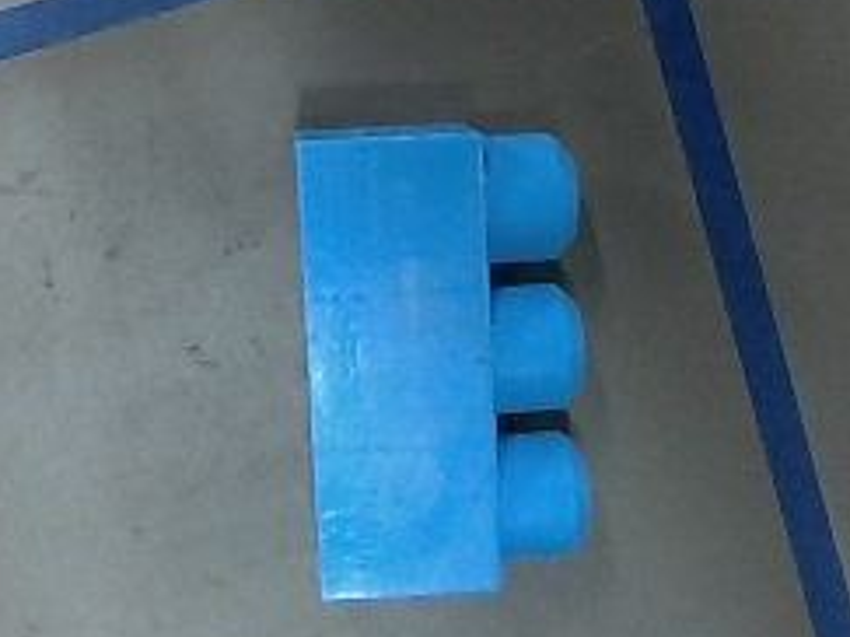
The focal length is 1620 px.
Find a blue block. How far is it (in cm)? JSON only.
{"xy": [428, 355], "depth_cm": 32.7}
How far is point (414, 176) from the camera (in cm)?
32.4
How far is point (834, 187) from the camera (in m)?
0.361
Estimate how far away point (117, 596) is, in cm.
36.0
